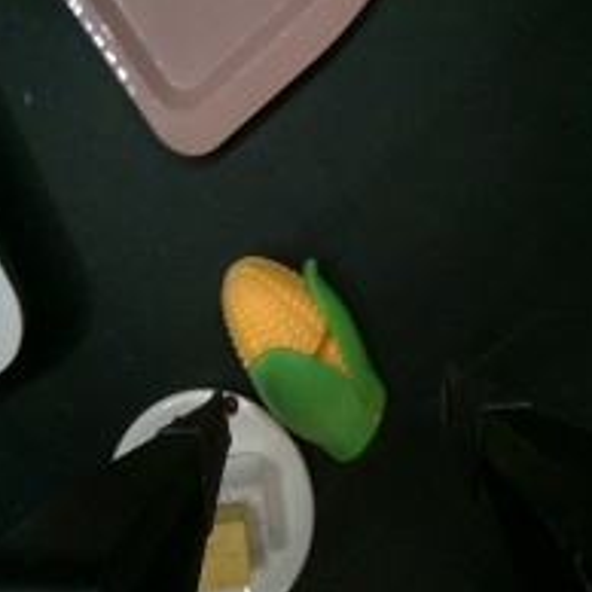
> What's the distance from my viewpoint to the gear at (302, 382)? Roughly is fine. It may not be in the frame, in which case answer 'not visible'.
not visible
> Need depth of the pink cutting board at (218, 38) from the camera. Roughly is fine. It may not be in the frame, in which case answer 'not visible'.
22 centimetres
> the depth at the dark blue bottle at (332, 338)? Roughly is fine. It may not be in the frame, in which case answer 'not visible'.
not visible
